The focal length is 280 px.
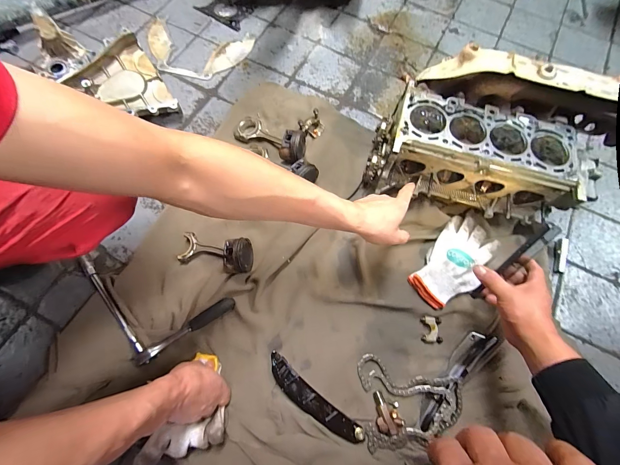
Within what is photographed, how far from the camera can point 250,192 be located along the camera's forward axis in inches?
13.13

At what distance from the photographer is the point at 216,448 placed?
0.48 m

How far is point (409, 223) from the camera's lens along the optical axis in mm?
618

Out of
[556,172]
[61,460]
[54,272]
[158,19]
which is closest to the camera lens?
[61,460]

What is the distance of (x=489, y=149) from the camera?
19.67 inches

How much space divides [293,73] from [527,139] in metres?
0.56

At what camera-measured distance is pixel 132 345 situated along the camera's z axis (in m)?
0.51

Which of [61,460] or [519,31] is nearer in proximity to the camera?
[61,460]

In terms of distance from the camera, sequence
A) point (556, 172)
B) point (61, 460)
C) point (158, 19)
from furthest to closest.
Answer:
point (158, 19), point (556, 172), point (61, 460)

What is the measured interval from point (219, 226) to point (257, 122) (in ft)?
0.85

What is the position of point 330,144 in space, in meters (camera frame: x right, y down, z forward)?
(0.049, -0.206, 0.671)

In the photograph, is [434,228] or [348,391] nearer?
[348,391]

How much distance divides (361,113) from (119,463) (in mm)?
846

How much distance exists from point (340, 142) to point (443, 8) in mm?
561

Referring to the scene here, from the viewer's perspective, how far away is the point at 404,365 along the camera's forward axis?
0.54 metres

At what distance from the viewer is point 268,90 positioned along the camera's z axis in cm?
73.2

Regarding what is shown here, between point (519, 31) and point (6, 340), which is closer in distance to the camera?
point (6, 340)

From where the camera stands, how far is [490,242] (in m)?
0.58

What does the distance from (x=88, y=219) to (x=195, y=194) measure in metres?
0.16

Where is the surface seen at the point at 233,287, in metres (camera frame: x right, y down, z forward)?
(-0.152, 0.109, 0.567)

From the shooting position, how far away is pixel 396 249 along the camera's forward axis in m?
0.62

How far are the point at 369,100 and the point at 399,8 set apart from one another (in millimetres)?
337

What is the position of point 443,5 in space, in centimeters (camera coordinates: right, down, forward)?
(38.8, -65.8, 82.7)
